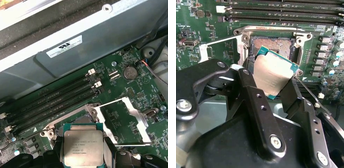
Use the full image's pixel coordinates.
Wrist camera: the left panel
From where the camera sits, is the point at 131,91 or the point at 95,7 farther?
the point at 131,91

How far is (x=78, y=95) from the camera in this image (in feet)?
0.688

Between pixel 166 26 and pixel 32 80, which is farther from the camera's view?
pixel 166 26

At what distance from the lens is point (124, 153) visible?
10.9 centimetres

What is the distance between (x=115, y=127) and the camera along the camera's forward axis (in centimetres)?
21.2

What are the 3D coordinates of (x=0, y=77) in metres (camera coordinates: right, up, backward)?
(-0.072, 0.006, -0.115)

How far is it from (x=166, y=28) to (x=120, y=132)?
192mm

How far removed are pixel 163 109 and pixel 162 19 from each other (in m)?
0.133

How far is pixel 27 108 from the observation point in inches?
8.17

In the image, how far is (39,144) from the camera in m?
0.204

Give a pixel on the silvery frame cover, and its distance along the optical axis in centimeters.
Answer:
[137, 114], 15.9 centimeters

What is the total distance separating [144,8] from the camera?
11.6 centimetres

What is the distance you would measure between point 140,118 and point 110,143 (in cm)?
4.9

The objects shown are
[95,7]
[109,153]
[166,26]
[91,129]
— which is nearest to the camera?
[95,7]

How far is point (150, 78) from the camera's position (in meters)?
0.222

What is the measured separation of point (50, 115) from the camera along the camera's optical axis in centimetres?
20.5

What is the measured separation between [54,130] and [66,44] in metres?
0.143

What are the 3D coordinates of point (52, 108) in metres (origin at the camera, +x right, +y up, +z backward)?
(-0.048, -0.038, -0.208)
